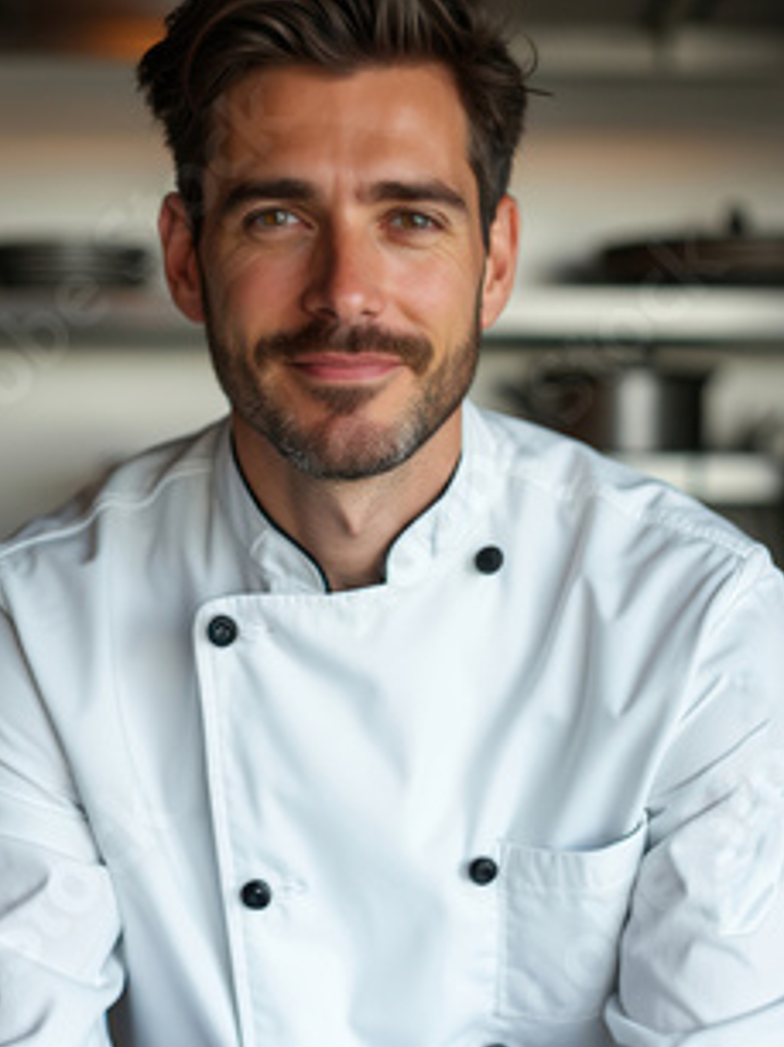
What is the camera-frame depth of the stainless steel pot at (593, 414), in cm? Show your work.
Opposite edges: (504, 404), (704, 408)
True size across the view ≈ 26.1 cm
Size in the image = √((704 − 504)² + (408 − 404)²) = 200 px
Focal length ≈ 1930 px
Depth = focal length × true size ÷ size in the image = 1930 × 26.1 ÷ 200 = 251.9 cm
